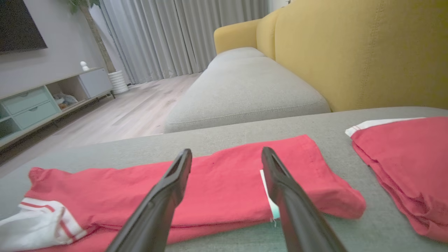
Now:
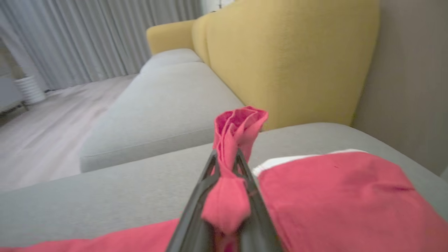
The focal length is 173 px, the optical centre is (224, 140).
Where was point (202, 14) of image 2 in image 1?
[268, 12]
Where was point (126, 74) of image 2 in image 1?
[192, 72]
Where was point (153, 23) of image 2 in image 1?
[220, 26]
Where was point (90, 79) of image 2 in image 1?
[162, 77]
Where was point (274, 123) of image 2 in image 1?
[355, 107]
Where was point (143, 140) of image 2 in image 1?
[218, 114]
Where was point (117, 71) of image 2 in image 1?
[184, 70]
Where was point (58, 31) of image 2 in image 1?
[142, 34]
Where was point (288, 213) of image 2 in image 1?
[395, 164]
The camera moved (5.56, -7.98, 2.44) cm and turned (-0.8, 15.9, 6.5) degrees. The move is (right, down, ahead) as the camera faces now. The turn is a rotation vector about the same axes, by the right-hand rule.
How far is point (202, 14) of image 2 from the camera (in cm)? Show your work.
In image 1: (268, 12)
Lens distortion: small
With the camera's turn undone = (268, 12) rotated by (0.8, -15.9, -6.5) degrees = (205, 9)
Parallax in y = 9 − 14 = -5 px, too small to triangulate
Depth by eye ≈ 300.4 cm
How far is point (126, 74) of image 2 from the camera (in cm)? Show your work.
In image 1: (192, 72)
Lens distortion: small
With the camera's turn undone = (192, 72) rotated by (0.8, -15.9, -6.5) degrees = (129, 69)
Parallax in y = 69 − 74 = -5 px, too small to triangulate
Depth by eye ≈ 320.6 cm
